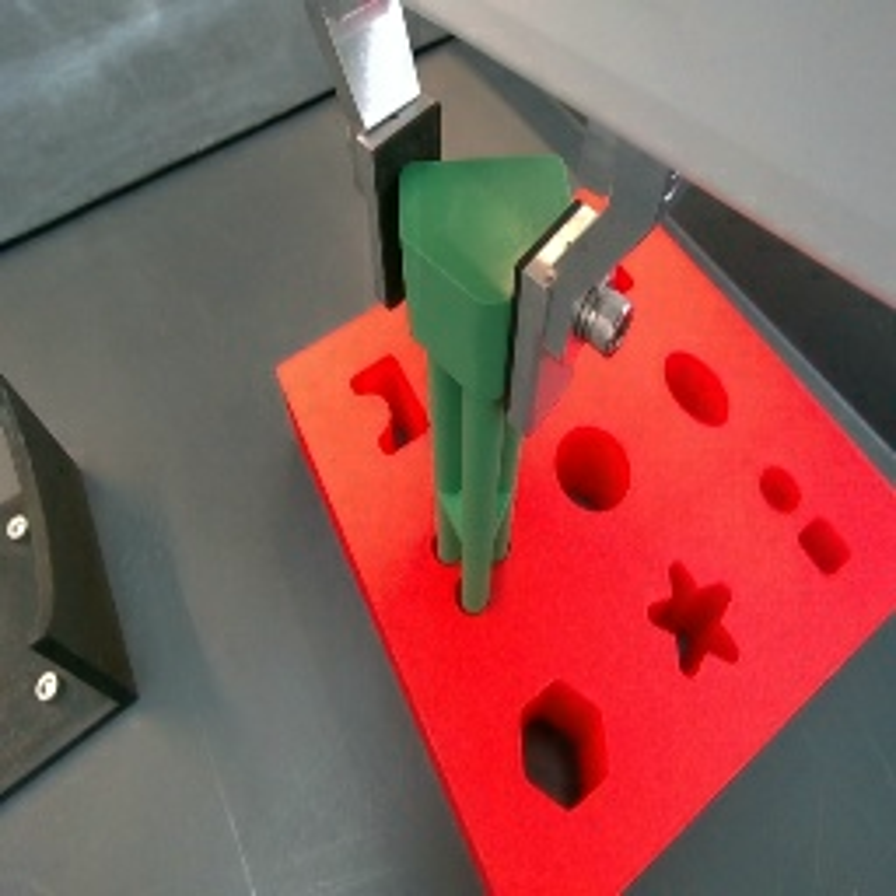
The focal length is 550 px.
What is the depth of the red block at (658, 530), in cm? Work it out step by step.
Real size: about 23.4 cm
Opposite edges: (385, 647), (855, 448)
Apparent size = sqrt((855 - 385)^2 + (647 - 448)^2) = 510 px
Distance from the camera = focal length * real size / apparent size = 550 * 23.4 / 510 = 25.2 cm
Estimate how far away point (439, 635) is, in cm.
22.5
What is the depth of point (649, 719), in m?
0.21
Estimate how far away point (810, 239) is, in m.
0.06
